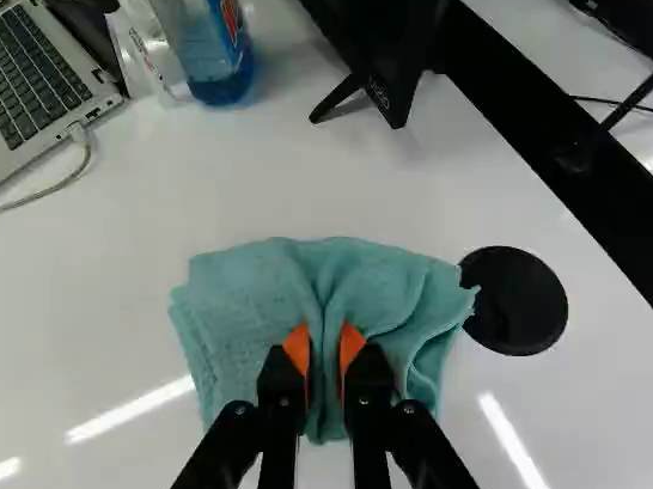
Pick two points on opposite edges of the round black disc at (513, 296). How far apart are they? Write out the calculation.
Actual size ≈ 8.8 cm
Endpoints: (510, 247), (518, 355)
Size in pixels = sqrt((518 - 510)^2 + (355 - 247)^2) = 108 px
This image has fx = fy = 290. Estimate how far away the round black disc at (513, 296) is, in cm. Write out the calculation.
Depth = focal length * actual size / size in pixels = 290 * 8.8 / 108 = 23.6 cm
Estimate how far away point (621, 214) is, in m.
0.247
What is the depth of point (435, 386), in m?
0.176
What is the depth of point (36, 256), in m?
0.253
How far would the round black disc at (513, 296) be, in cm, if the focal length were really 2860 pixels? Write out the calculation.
Depth = focal length * actual size / size in pixels = 2860 * 8.8 / 108 = 233.0 cm
